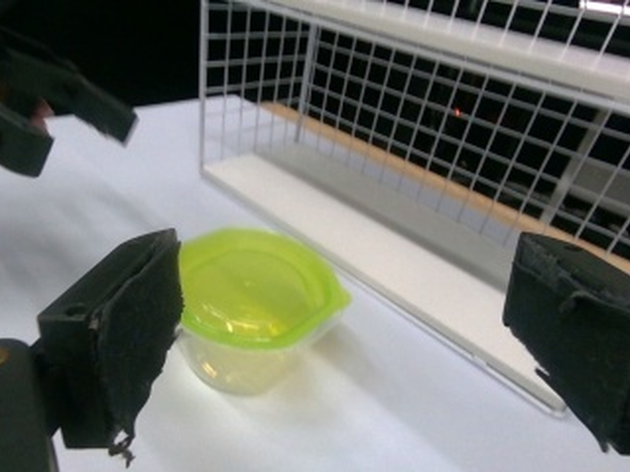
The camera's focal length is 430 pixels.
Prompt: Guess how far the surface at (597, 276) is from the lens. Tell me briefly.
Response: About 7.6 cm.

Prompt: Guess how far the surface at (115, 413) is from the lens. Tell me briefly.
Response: About 6.6 cm.

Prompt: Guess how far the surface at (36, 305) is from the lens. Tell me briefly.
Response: About 28.7 cm.

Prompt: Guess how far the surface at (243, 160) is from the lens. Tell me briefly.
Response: About 49.9 cm.

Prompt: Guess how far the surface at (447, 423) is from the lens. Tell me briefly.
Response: About 26.7 cm.

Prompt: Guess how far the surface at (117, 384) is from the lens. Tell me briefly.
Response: About 6.7 cm.

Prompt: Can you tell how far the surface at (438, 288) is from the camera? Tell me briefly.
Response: The camera is 35.6 cm from the surface at (438, 288).

